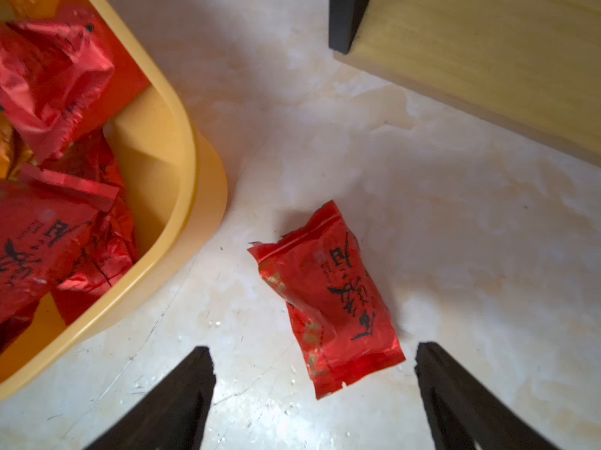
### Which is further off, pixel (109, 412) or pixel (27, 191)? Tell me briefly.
I'd go with pixel (109, 412).

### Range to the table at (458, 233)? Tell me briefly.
Estimated at 15.6 cm.

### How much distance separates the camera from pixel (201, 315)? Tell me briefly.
17.0 cm.

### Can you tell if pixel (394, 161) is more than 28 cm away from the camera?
no

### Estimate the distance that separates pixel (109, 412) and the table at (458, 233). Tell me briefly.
approx 25.0 cm

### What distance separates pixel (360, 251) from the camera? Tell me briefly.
Depth: 16.2 cm.

